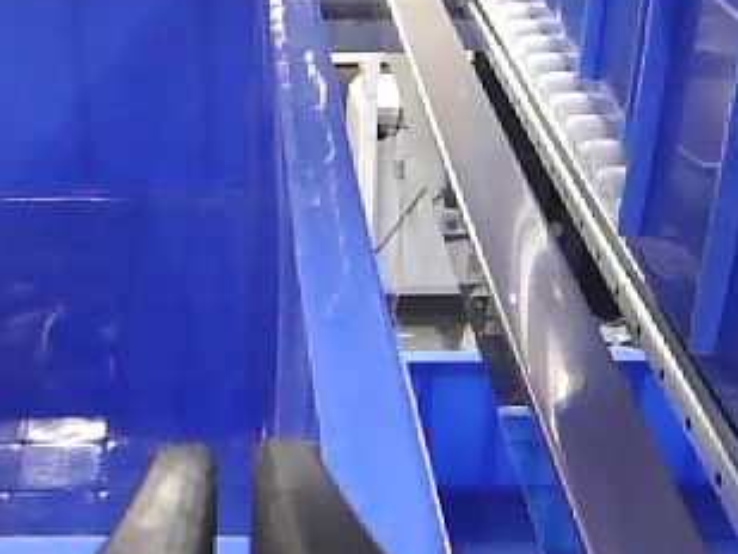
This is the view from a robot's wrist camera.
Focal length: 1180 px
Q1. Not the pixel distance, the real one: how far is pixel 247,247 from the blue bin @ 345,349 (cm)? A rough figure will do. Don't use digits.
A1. Thirty-seven centimetres

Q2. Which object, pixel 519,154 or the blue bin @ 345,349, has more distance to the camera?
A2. Pixel 519,154

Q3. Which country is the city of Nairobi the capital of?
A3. Nairobi is the capital of Kenya.

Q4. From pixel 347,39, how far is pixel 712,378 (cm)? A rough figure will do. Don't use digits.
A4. Fifty-four centimetres

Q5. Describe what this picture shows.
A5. Two dark gripper fingers point into a glossy blue bin, with a long metal rail, a row of pale rollers and more blue plastic to the right.

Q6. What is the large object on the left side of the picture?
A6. It is a shiny blue plastic bin, seen from close up.

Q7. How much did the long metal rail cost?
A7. The photo gives no way to tell what the metal rail cost.

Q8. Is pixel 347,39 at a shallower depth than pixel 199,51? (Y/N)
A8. N

